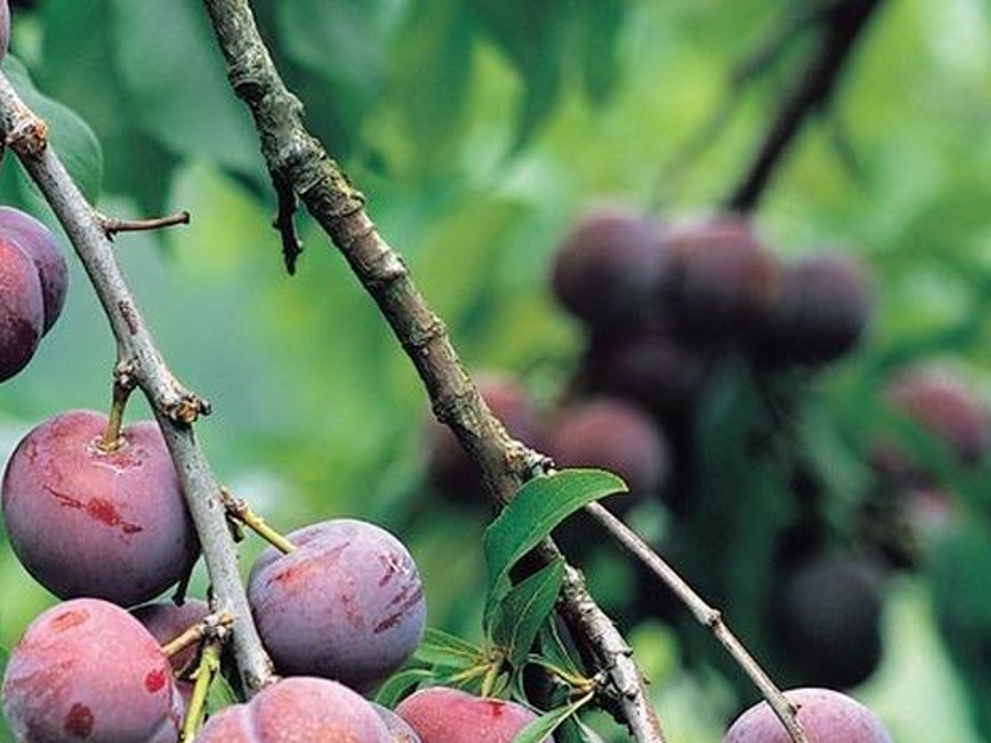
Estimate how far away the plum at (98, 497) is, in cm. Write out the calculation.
Edges: (97, 412), (97, 599)
True span ≈ 4.3 cm
Apparent span = 599 − 412 = 187 px
Focal length ≈ 4640 px
Distance = focal length × true span ÷ apparent span = 4640 × 4.3 ÷ 187 = 106.7 cm
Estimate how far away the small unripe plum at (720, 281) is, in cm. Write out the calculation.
Edges: (720, 217), (720, 346)
True span ≈ 6.0 cm
Apparent span = 346 − 217 = 129 px
Distance = focal length × true span ÷ apparent span = 4640 × 6.0 ÷ 129 = 215.8 cm
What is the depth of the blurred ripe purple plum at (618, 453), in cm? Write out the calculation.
Edges: (553, 414), (669, 475)
True span ≈ 5.8 cm
Apparent span = √((669 − 553)² + (475 − 414)²) = 131 px
Distance = focal length × true span ÷ apparent span = 4640 × 5.8 ÷ 131 = 205.4 cm
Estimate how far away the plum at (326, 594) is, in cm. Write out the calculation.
Edges: (248, 602), (426, 602)
True span ≈ 4.0 cm
Apparent span = 426 − 248 = 178 px
Distance = focal length × true span ÷ apparent span = 4640 × 4.0 ÷ 178 = 104.3 cm
